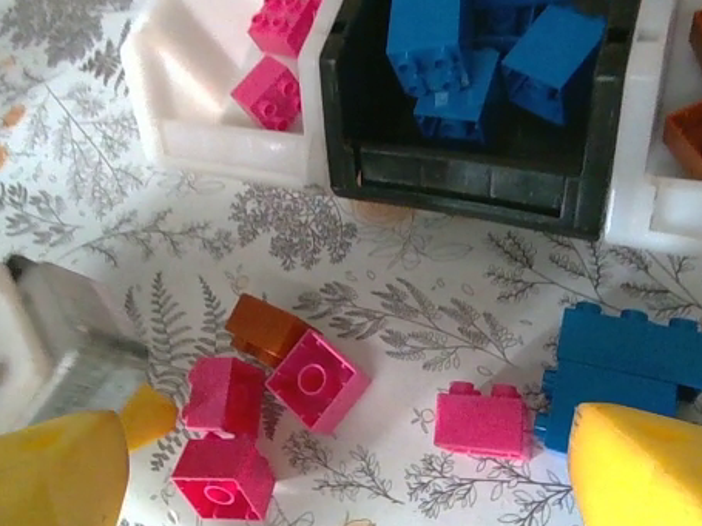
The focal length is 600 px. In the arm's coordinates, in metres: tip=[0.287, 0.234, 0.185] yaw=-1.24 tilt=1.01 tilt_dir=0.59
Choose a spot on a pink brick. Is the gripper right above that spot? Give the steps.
Pink brick: at (485, 423)
Going straight down, the gripper lands at: (511, 502)
Error right in the image ≈ -0.001 m
Error up in the image ≈ 0.025 m
Image right, in the arm's axes = (cos(yaw), sin(yaw)) = (cos(-1.24), sin(-1.24)) = (0.325, -0.946)
Image up, in the arm's axes = (-sin(yaw), cos(yaw)) = (0.946, 0.325)
Move = error right × image right + error up × image up = -0.001 × (0.325, -0.946) + 0.025 × (0.946, 0.325) = (0.023, 0.009) m
Target = tip + move = (0.287, 0.234) + (0.023, 0.009) = (0.310, 0.243) m
Distance to move = √(0.023² + 0.009²) = 0.025 m
Lined up (within 0.02 m)? 0.025 ≥ 0.02, so no
